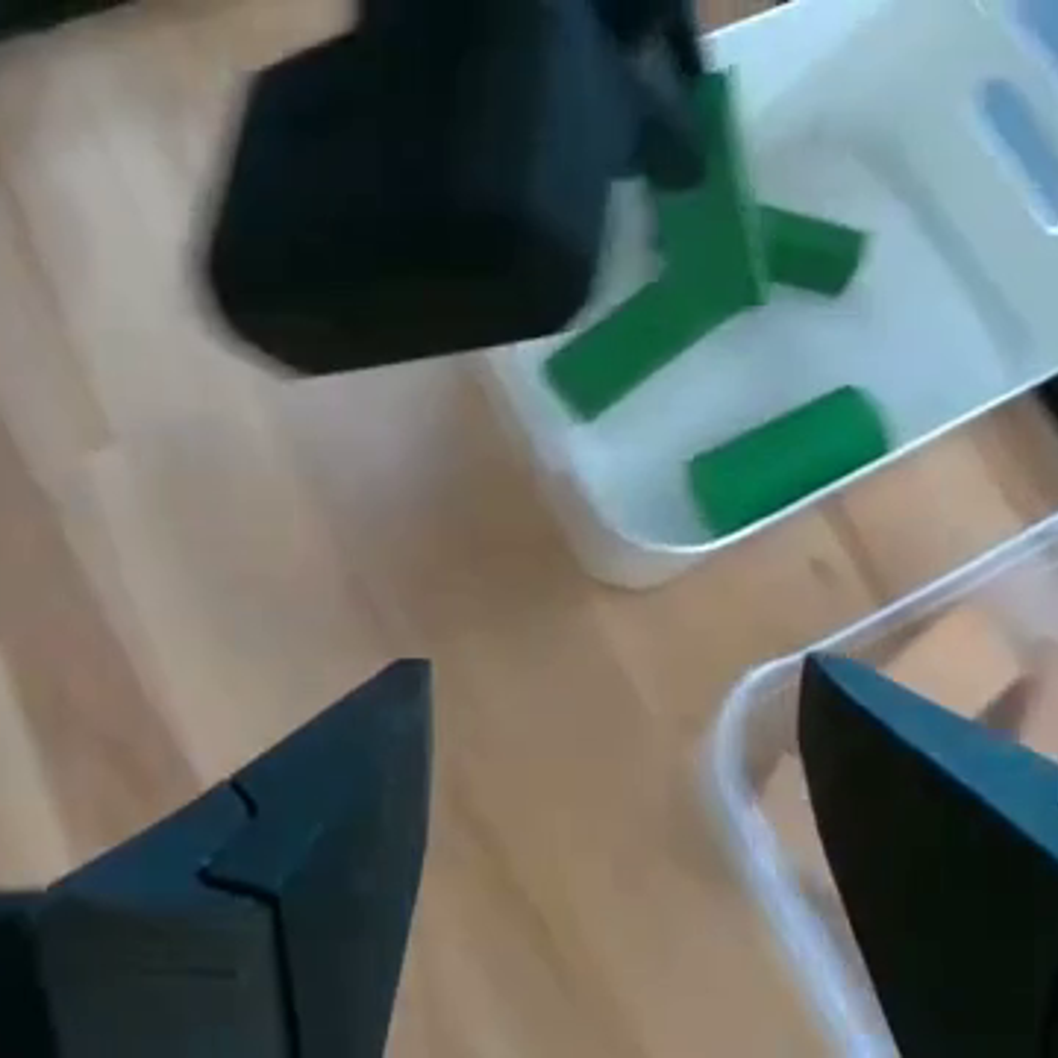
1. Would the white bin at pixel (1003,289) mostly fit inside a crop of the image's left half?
no
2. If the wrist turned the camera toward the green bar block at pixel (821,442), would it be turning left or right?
right
